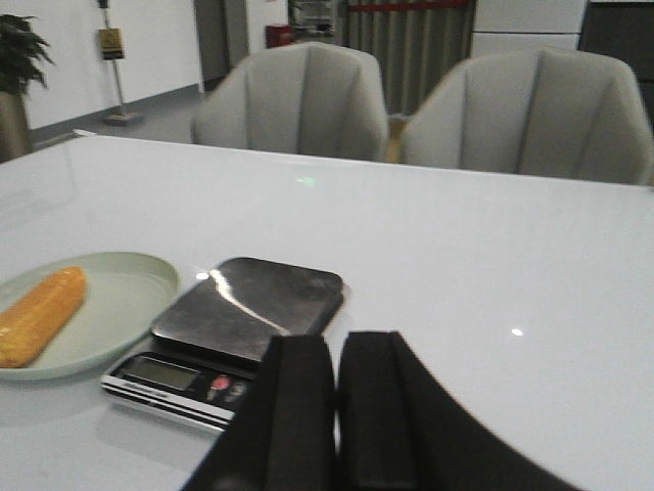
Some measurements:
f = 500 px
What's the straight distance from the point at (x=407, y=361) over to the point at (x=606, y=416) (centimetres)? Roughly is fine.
36 cm.

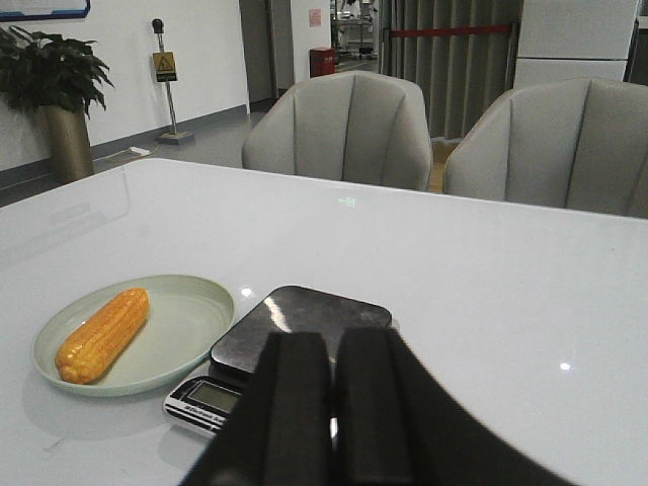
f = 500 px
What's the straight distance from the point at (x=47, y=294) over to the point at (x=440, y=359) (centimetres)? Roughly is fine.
49 cm.

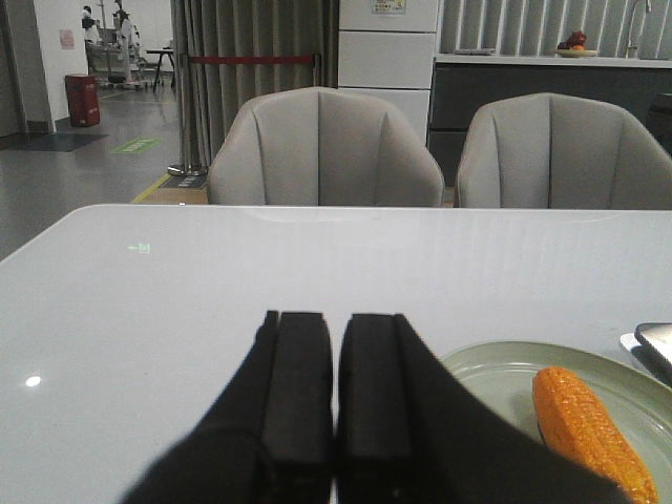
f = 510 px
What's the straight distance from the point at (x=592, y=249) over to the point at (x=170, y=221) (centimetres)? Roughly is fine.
61 cm.

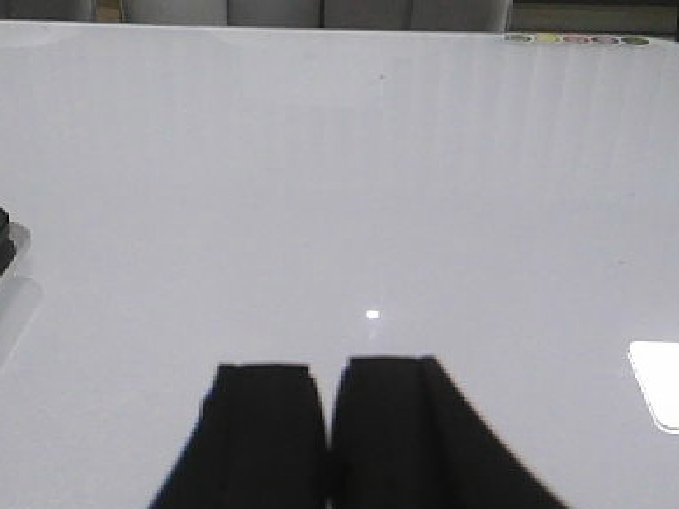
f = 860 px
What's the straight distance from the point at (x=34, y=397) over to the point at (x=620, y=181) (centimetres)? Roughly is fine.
40 cm.

